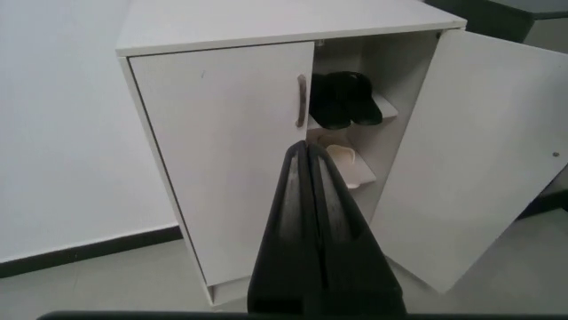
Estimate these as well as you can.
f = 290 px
Q: Please report the distance between the lens and the spot at pixel (383,199). Tell me briefly.
A: Roughly 0.665 m from the viewpoint.
Q: Work out how far the handle seen at (303,100) is from the camera's viewpoint. Tell me briefly.
A: 0.415 m.
Q: Estimate how far the spot at pixel (343,49) lies from the handle seen at (303,100) in the physical scene. Answer in a sentence.
A: I get 0.320 m.
Q: What distance separates the spot at pixel (250,160) from the camera? Answer in a sentence.
A: The spot at pixel (250,160) sits about 0.466 m away.
Q: Distance from the spot at pixel (250,160) to the spot at pixel (538,165)? Tell me briefly.
A: ~0.434 m
Q: Find which of the spot at pixel (546,230) and the spot at pixel (74,212) lies farther from the camera. Answer in a sentence.
A: The more distant is the spot at pixel (546,230).
